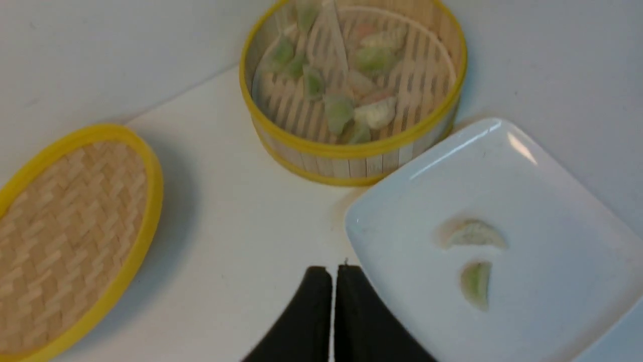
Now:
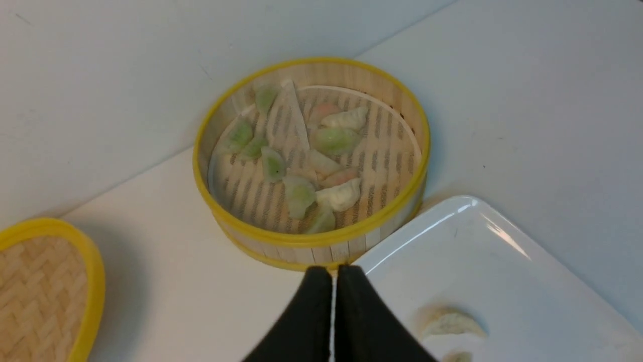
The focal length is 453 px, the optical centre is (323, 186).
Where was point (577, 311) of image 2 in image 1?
[595, 228]
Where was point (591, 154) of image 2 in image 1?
[626, 83]
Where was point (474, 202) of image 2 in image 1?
[503, 123]
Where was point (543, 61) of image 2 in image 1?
out of view
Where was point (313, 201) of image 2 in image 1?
[351, 118]
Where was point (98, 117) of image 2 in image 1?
[150, 30]
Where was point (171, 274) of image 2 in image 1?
[218, 181]
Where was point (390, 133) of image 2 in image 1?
[427, 56]
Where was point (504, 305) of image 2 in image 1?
[525, 219]
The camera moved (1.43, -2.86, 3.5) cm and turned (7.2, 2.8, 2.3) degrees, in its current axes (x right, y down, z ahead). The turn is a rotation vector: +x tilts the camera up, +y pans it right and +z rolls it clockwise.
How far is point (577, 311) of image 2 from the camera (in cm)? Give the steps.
Same point in image 1: (595, 228)
Lens distortion: small
Without the rotation = (595, 228) rotated by (-7.2, -2.8, -2.3) degrees = (573, 274)
Disparity in y = 274 - 311 = -37 px
Pixels from centre = 274 - 186 = 88 px
Depth = (focal length * move down - pixels from centre * move ahead) / disparity = (453 * (-2.86) - 88 * 3.5) / (-37) = (-1295.58 - 308) / (-37) = -1603.58 / (-37) = 43.3 cm
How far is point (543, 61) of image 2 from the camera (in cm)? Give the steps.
Same point in image 1: out of view, so can't triangulate
Estimated depth: about 64.6 cm
